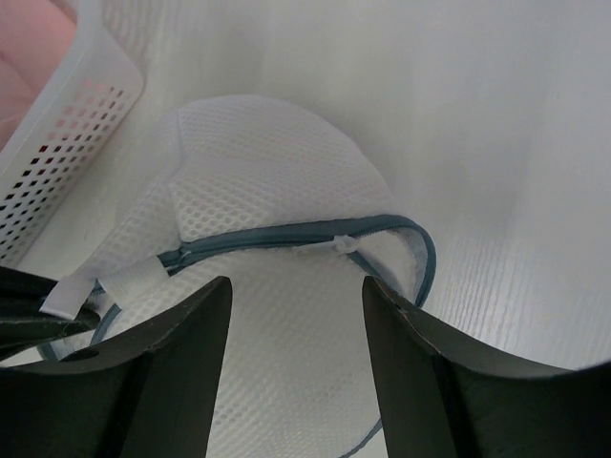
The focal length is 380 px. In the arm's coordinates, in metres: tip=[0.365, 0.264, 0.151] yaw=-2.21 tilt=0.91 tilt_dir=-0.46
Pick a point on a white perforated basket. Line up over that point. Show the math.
White perforated basket: pixel (94, 86)
Where the gripper would land: (303, 279)
Gap right in the picture ≈ -0.152 m
Gap up in the picture ≈ 0.117 m
Picture right, in the arm's axes = (cos(yaw), sin(yaw)) = (cos(-2.21), sin(-2.21)) = (-0.597, -0.803)
Picture up, in the arm's axes = (-sin(yaw), cos(yaw)) = (0.803, -0.597)
Move = gap right × picture right + gap up × picture up = -0.152 × (-0.597, -0.803) + 0.117 × (0.803, -0.597) = (0.185, 0.052) m
Target = tip + move = (0.365, 0.264) + (0.185, 0.052) = (0.550, 0.316) m
Distance to move = √(0.185² + 0.052²) = 0.192 m
Lined up before the move (within 0.02 m)? 0.192 ≥ 0.02, so no
